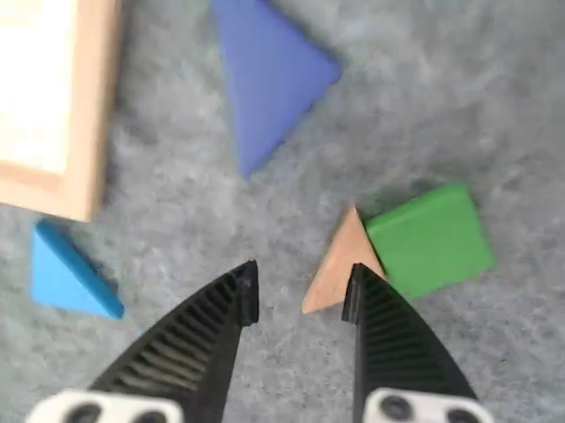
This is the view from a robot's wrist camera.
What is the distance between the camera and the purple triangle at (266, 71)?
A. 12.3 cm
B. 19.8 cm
A. 12.3 cm

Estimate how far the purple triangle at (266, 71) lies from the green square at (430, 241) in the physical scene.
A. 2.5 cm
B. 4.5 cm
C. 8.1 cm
C. 8.1 cm

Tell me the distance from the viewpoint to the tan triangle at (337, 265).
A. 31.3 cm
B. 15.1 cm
B. 15.1 cm

